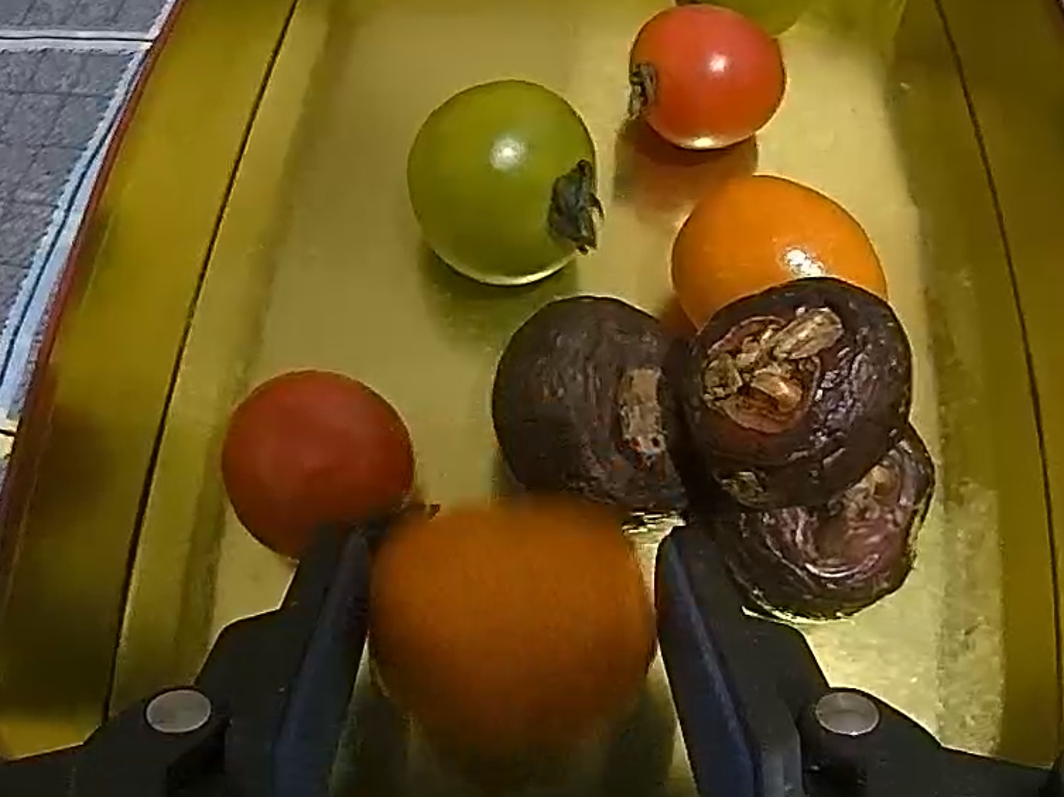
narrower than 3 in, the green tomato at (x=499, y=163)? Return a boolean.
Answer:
True
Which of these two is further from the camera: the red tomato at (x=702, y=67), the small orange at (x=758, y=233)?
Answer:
The red tomato
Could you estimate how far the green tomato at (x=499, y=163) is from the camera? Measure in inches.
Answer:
5.8 in
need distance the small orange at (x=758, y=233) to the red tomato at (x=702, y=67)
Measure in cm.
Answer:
4.5 cm
